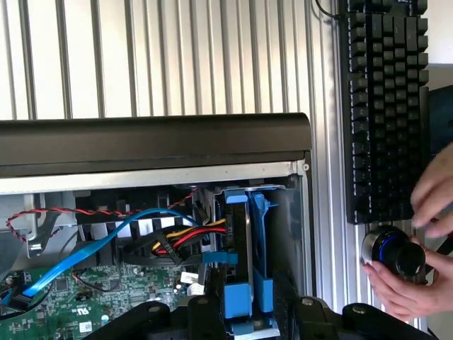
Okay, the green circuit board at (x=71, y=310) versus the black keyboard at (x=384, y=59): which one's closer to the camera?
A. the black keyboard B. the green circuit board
B

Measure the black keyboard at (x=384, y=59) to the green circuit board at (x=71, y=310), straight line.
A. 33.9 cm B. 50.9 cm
B

